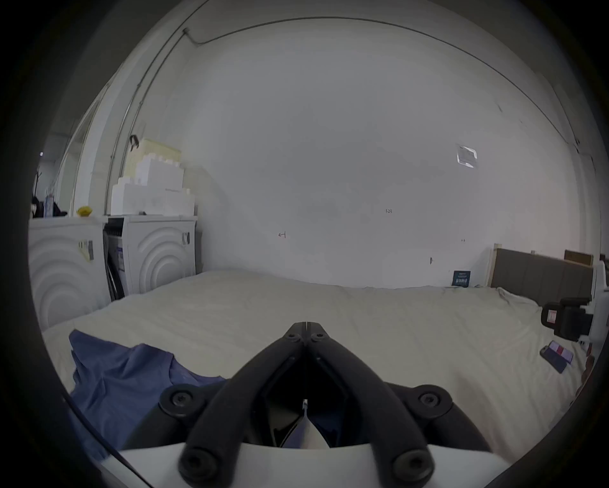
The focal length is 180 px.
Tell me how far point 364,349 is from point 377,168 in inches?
38.96

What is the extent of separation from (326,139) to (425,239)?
90.2 centimetres

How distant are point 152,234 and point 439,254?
170.4 cm

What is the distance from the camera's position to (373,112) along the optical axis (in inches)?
37.75

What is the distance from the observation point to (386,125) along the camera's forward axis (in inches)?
37.78

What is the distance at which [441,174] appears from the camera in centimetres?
93.8

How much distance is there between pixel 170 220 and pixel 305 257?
33.12 inches

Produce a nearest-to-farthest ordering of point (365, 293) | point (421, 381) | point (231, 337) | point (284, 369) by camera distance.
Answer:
point (284, 369) < point (421, 381) < point (231, 337) < point (365, 293)

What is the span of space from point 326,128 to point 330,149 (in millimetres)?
154

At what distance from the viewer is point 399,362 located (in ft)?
1.187

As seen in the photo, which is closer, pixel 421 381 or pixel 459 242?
pixel 421 381

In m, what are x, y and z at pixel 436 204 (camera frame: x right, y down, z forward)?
(0.865, -0.257, 0.966)

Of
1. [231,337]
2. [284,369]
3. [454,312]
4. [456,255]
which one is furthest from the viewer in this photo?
[456,255]

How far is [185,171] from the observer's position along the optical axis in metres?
1.192

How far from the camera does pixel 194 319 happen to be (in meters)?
0.482

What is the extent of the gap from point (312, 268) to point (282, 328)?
0.614 metres

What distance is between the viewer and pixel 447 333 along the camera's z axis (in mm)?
451

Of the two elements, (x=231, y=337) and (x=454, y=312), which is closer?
(x=231, y=337)

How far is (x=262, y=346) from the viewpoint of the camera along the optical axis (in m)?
0.421

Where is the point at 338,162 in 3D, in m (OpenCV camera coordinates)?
(0.206, -0.503, 1.030)

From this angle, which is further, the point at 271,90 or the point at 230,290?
the point at 271,90

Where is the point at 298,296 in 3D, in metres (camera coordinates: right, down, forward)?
(-0.027, 0.239, 0.800)

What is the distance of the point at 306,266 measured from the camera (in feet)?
3.662
